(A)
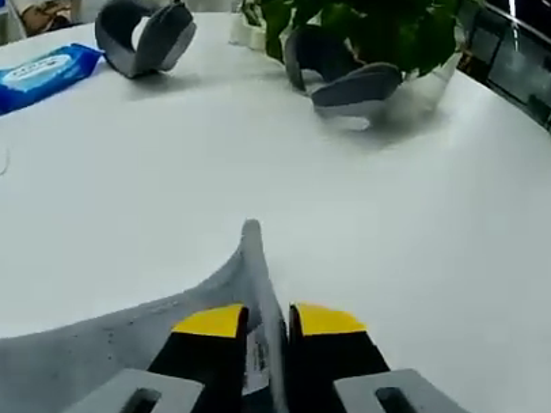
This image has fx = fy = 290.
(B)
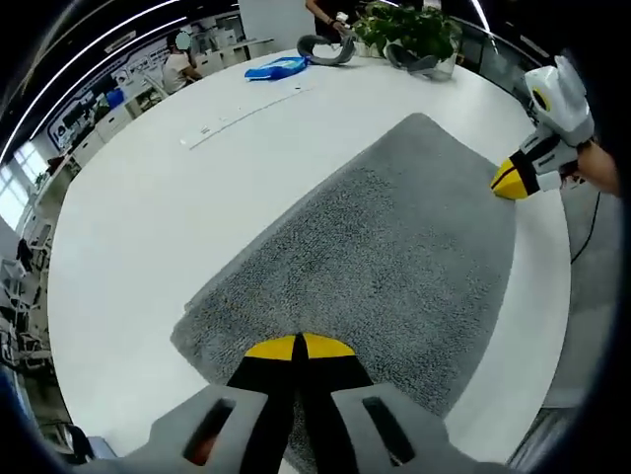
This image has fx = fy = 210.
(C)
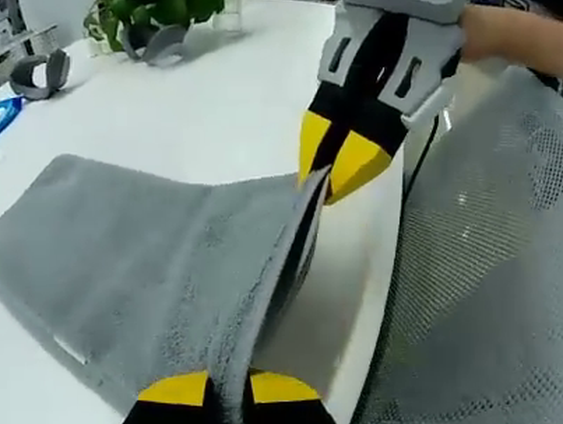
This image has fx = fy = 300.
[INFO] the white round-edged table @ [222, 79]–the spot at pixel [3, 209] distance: 40 cm
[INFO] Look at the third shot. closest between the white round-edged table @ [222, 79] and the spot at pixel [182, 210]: the spot at pixel [182, 210]
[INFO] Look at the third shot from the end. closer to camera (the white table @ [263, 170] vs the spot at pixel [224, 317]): the spot at pixel [224, 317]
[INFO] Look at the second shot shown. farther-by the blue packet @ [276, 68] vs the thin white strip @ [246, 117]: 9 cm
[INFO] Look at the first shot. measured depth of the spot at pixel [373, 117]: 36 cm
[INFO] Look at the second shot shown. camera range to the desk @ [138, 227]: 19 cm
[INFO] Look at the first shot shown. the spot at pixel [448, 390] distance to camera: 12 cm
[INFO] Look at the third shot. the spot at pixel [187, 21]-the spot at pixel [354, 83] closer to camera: the spot at pixel [354, 83]
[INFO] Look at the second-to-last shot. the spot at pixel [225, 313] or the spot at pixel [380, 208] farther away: the spot at pixel [380, 208]
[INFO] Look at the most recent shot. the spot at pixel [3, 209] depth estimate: 25 cm
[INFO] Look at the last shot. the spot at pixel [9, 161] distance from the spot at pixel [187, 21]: 47 cm
